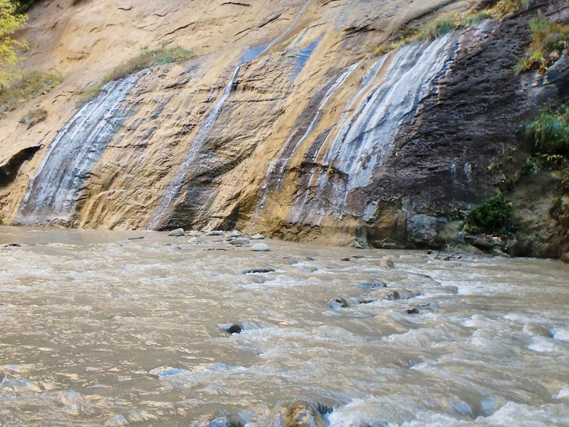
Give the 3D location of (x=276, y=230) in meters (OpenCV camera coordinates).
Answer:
(-0.16, 0.32, 12.52)

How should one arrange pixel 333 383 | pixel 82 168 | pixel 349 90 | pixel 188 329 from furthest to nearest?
pixel 82 168 → pixel 349 90 → pixel 188 329 → pixel 333 383

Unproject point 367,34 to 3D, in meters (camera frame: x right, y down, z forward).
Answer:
(1.95, -4.26, 14.80)

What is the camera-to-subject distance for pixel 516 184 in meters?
10.7

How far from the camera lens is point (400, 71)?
42.1 ft

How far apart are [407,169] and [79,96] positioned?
11.9m

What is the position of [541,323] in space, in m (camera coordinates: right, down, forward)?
(2.20, 0.93, 5.60)

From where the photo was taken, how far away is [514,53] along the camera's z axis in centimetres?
1185

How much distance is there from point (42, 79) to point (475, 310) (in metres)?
20.2

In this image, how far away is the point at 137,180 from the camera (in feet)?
50.1

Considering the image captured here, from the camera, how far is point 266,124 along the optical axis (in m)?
14.3

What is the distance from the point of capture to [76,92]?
19572 millimetres

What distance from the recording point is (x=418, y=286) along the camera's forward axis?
7391 millimetres

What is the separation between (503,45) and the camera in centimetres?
1200

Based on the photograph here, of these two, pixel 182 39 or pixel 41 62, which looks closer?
pixel 182 39

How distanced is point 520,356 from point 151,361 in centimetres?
264

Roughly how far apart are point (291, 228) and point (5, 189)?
373 inches

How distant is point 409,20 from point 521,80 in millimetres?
3923

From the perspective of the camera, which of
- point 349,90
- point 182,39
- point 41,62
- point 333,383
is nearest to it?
point 333,383

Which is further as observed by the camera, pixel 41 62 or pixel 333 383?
pixel 41 62

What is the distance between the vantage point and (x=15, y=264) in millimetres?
9206

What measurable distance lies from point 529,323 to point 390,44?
9671mm

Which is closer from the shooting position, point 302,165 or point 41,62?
point 302,165
